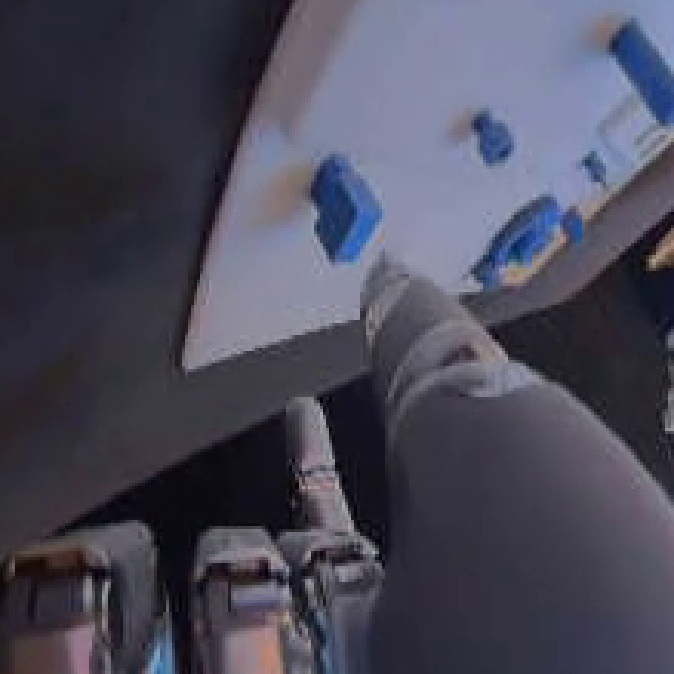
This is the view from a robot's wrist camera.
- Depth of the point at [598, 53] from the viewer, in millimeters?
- Roughly 143 mm.
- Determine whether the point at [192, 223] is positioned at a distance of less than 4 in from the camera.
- No.
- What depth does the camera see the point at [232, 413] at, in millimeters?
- Roughly 286 mm.
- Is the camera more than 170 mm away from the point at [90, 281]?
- No.
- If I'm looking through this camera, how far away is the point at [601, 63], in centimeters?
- Roughly 15.1 cm.
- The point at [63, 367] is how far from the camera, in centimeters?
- Roughly 14.7 cm.
